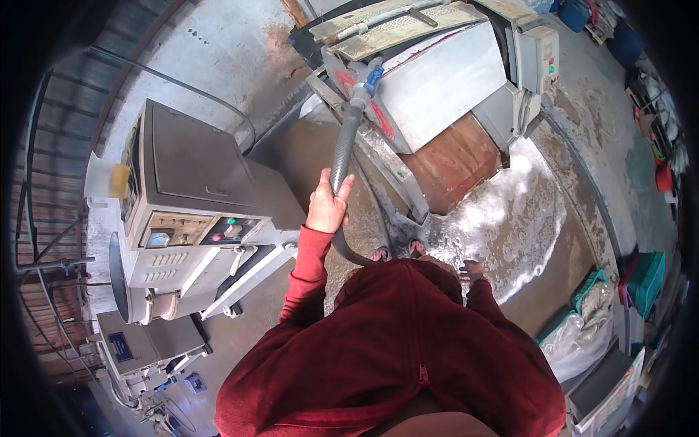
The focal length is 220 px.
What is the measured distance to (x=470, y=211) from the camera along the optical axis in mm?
1235

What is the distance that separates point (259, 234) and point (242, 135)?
1.213 m

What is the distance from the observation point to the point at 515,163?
3.885ft

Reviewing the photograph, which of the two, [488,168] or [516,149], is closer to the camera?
[488,168]

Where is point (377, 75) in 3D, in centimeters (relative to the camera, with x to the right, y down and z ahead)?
(4.4, -28.3, 36.0)

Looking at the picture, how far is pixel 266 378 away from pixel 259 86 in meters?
1.826

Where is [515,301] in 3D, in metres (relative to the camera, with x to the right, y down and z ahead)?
(1.074, 0.527, 1.138)

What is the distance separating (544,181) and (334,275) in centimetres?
159.1

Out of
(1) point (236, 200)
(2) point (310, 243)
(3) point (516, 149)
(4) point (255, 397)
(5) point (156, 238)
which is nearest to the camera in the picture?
(4) point (255, 397)

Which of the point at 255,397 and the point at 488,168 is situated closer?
the point at 255,397

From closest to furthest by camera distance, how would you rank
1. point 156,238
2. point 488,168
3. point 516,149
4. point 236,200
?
1. point 156,238
2. point 236,200
3. point 488,168
4. point 516,149

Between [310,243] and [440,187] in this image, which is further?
[440,187]

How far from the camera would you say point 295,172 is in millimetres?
1458

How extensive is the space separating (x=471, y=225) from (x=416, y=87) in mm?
974

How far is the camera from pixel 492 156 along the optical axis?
3.357 ft

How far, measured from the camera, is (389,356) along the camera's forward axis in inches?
7.38

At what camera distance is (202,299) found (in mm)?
1049

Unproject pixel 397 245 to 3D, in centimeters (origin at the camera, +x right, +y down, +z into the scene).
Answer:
(26.2, 13.9, 134.5)

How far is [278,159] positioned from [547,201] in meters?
1.971

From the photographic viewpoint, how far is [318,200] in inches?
13.56

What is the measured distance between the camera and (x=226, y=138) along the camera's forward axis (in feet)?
2.692

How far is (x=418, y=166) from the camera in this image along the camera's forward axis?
1047mm

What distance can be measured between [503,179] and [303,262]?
53.29 inches
